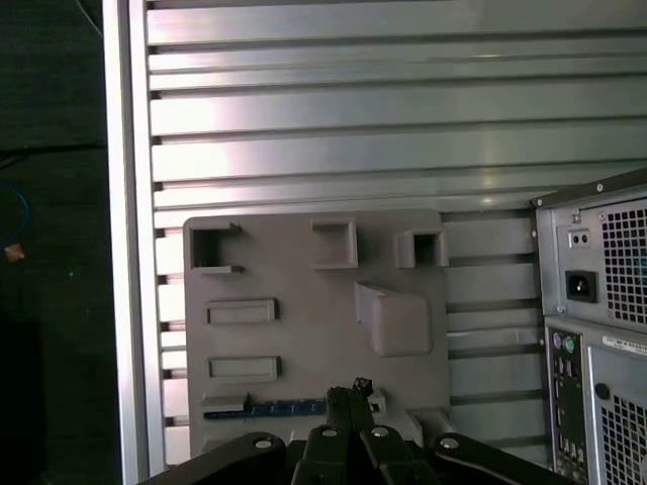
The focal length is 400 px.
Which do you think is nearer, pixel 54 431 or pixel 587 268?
pixel 587 268

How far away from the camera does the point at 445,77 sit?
0.35 m

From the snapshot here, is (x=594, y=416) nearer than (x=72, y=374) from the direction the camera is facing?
Yes

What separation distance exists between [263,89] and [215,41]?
0.193 feet

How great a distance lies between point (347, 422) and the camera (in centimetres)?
13.4

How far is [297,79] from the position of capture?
0.34m

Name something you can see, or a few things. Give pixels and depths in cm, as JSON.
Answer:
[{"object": "grey holder tray", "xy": [304, 263], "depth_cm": 33.3}, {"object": "slatted table", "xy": [354, 121], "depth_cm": 34.5}]

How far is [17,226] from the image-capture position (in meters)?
1.14

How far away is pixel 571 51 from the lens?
1.159ft

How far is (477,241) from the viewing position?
346 mm

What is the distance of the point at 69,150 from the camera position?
114.1 centimetres

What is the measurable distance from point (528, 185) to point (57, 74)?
1.34m

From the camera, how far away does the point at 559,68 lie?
0.35 m

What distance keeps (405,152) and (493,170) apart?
7.9 centimetres

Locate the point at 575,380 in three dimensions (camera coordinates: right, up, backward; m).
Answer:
(0.191, -0.100, -0.299)

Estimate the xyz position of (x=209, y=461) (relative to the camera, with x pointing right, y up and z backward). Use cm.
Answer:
(-2.8, -5.3, -9.9)

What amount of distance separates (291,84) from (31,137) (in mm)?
1166

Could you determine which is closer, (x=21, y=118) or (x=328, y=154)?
(x=328, y=154)
